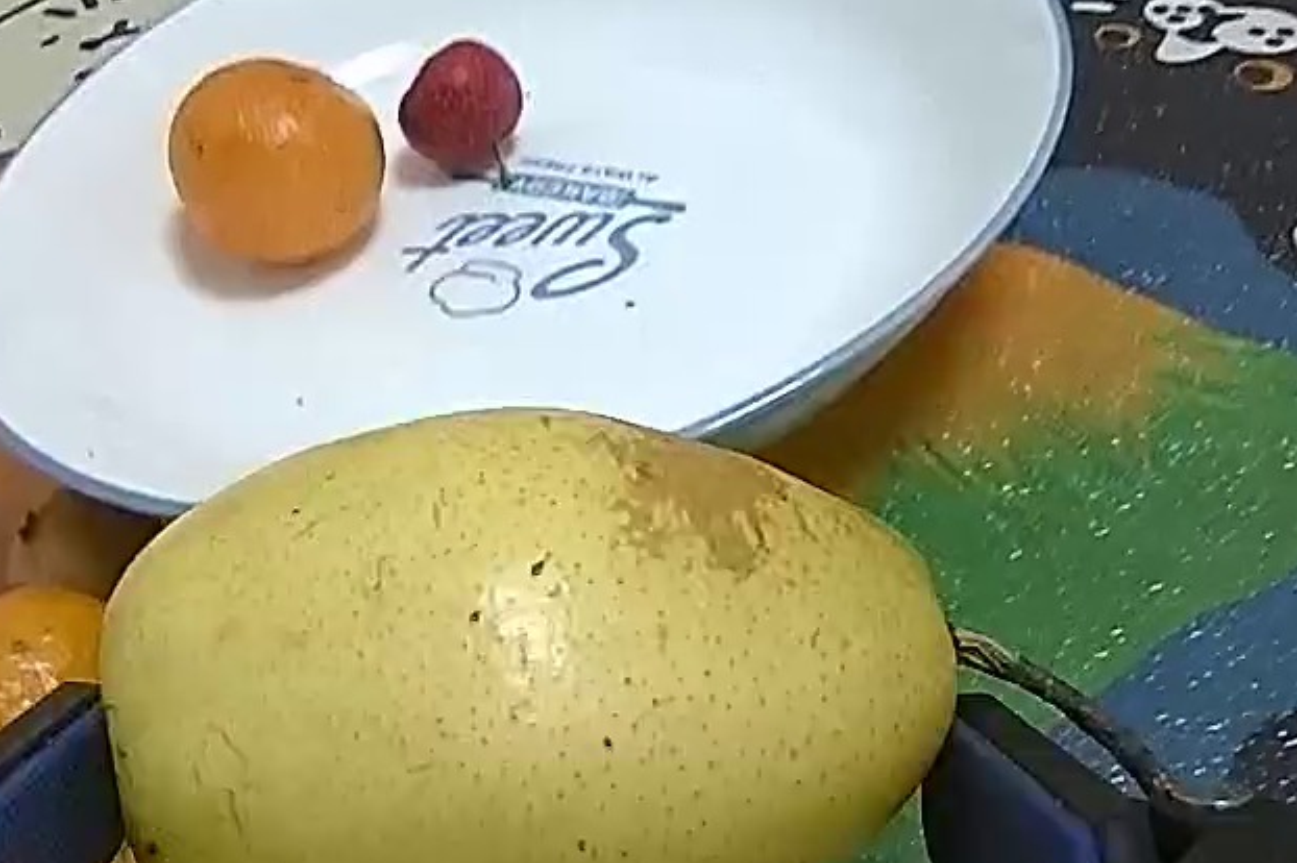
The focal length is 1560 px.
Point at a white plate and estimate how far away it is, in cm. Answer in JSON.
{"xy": [793, 84], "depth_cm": 30.7}
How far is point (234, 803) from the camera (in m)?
0.115
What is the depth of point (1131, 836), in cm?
9.7
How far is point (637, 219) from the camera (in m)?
0.294
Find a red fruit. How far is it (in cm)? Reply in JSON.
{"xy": [457, 111], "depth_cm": 31.0}
